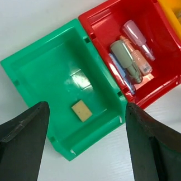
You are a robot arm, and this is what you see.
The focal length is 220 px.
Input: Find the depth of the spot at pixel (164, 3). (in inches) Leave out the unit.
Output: 12.4
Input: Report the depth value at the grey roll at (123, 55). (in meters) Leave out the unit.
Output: 0.367
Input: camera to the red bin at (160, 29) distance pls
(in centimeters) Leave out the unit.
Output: 33.6
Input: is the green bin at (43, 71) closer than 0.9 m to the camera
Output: Yes.
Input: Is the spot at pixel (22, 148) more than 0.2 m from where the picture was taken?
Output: No.
